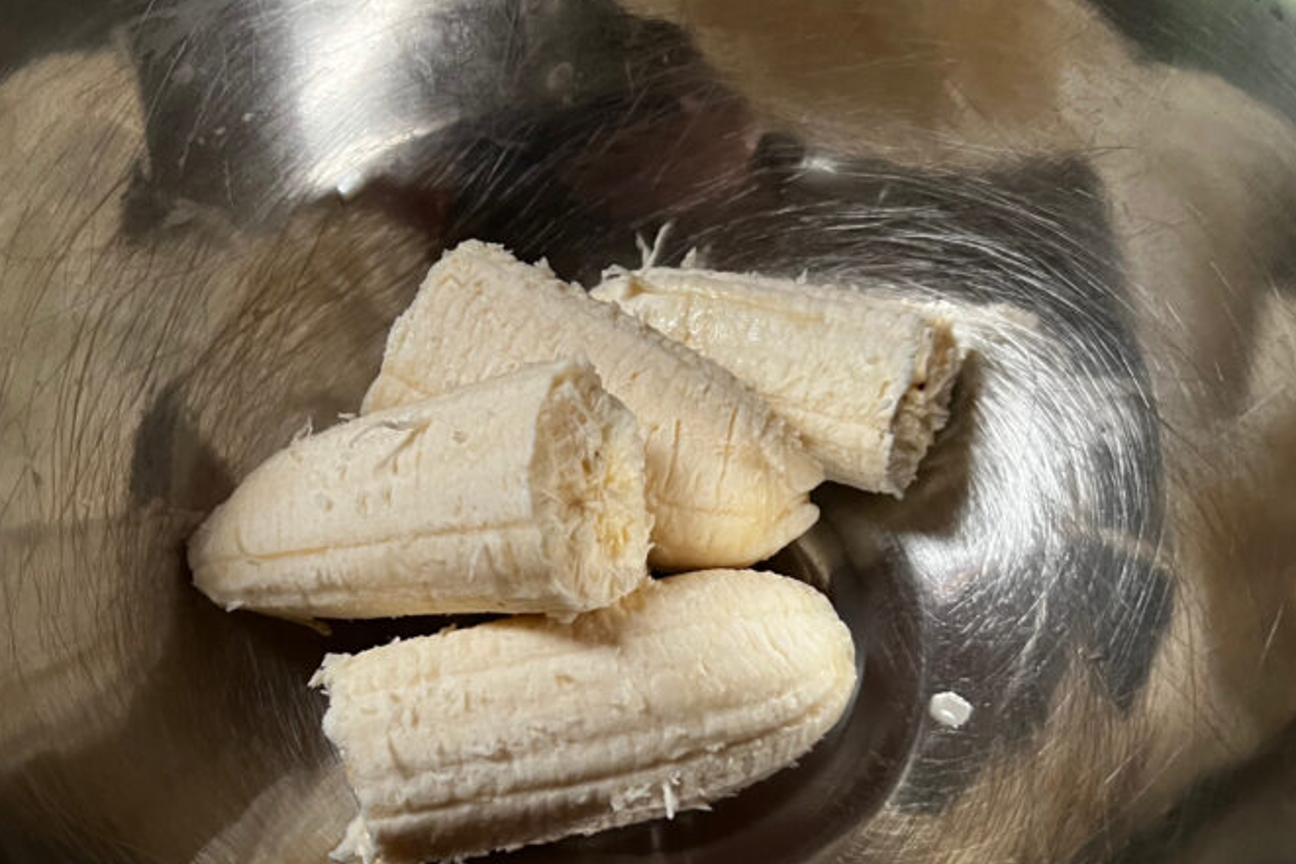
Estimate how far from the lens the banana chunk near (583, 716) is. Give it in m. 0.297 metres
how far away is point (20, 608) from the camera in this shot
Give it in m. 0.291 metres
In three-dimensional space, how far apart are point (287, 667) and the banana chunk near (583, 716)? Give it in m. 0.058 metres
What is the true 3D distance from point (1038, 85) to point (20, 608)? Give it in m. 0.175 metres
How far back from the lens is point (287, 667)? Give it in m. 0.330 metres
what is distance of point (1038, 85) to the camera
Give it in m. 0.325 metres
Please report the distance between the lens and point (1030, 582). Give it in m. 0.336 metres
